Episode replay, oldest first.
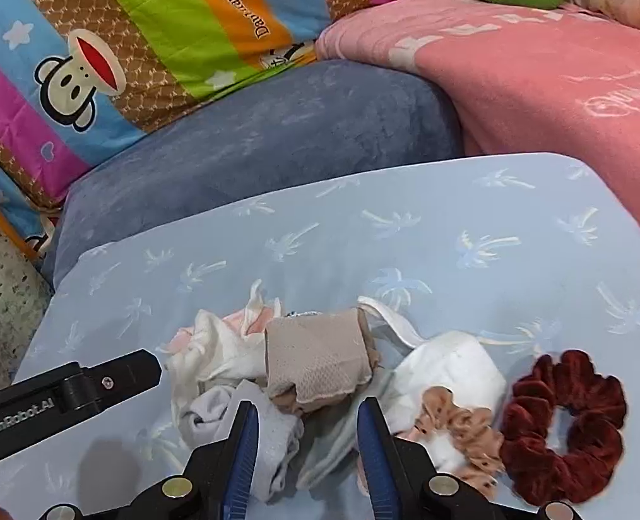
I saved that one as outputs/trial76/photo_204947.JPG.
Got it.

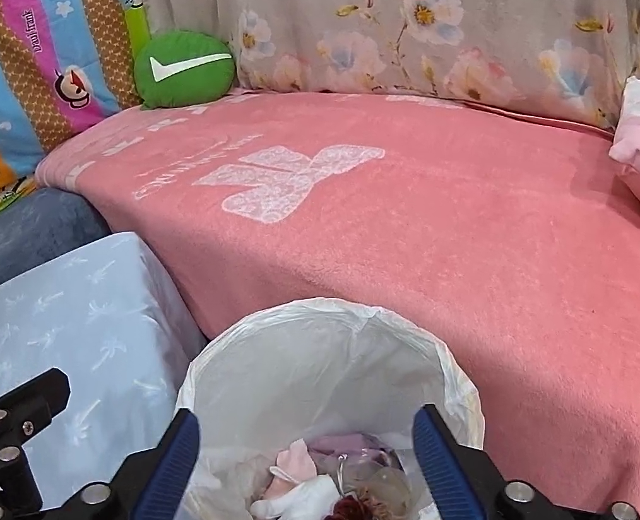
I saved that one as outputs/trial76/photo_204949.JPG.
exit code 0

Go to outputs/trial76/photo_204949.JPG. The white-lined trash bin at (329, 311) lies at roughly 37.0 centimeters from the camera.
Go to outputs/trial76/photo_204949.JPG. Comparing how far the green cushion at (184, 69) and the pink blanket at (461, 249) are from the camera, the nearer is the pink blanket.
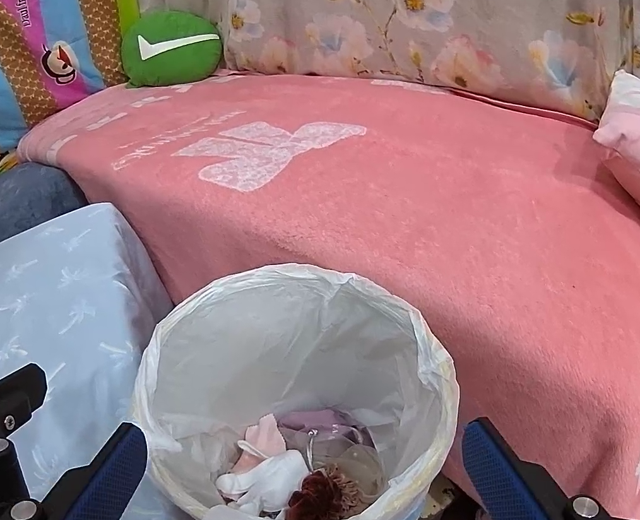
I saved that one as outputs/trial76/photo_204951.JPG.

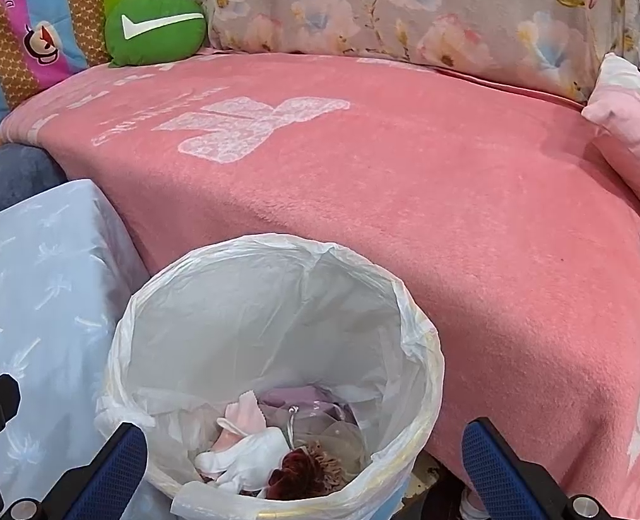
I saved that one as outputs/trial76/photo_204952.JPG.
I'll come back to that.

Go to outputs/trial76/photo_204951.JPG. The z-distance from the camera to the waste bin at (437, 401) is 26.2 centimeters.
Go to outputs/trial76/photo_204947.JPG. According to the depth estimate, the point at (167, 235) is 43.5 centimeters from the camera.
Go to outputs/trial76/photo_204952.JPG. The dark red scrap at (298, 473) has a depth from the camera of 32.7 centimeters.
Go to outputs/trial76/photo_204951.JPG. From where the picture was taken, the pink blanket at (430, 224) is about 38.6 centimeters away.
